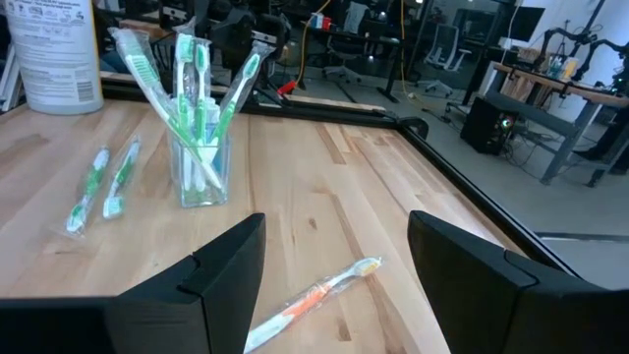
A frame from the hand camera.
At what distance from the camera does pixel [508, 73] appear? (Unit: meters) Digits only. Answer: 3.338
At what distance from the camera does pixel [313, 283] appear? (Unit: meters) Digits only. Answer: 0.307
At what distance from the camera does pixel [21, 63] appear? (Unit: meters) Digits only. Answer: 0.480
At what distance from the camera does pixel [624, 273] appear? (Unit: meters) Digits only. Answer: 1.839
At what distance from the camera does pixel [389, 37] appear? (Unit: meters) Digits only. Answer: 4.292
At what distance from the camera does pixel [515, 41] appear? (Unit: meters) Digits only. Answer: 3.548
